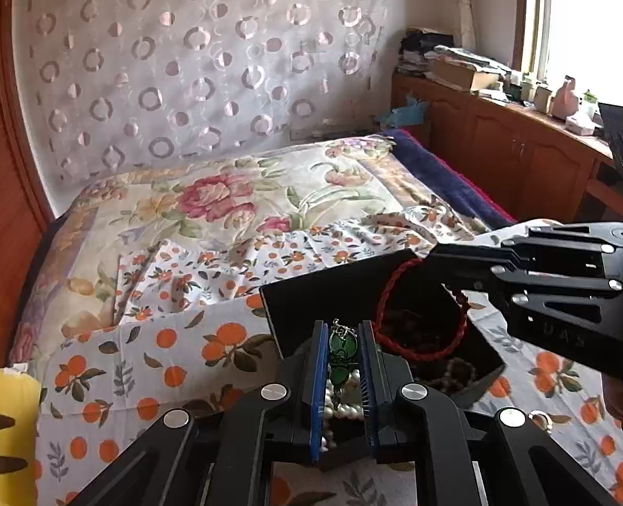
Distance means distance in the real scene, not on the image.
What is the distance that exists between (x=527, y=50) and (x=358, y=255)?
175.9cm

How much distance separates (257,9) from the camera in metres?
1.431

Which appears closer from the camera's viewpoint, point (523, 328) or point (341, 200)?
point (523, 328)

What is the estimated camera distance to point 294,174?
109.9cm

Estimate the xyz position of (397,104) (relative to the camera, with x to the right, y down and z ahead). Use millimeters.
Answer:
(575, -1036, 1976)

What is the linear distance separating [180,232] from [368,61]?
169.8 centimetres

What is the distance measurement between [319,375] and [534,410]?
0.210m

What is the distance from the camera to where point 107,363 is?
23.7 cm

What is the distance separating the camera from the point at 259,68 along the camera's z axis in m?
1.669

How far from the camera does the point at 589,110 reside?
0.972m

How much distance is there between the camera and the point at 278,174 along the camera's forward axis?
110.1cm

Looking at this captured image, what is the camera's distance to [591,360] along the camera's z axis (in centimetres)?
7.9

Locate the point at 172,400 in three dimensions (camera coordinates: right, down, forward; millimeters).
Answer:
(-112, 115, 214)

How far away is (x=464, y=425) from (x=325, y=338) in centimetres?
5.8

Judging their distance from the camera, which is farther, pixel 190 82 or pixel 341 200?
pixel 190 82

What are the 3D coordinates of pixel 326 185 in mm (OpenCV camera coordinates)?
(48, -224, 1037)

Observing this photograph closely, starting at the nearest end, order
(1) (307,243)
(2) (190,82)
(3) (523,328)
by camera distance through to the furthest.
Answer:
(3) (523,328)
(1) (307,243)
(2) (190,82)

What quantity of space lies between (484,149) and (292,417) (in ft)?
5.574

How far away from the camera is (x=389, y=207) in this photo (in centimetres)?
91.1

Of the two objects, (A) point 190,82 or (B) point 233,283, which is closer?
(B) point 233,283

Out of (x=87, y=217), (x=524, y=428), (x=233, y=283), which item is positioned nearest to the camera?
(x=524, y=428)

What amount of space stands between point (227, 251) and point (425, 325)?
0.623 meters

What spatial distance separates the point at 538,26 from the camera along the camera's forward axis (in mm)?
1149
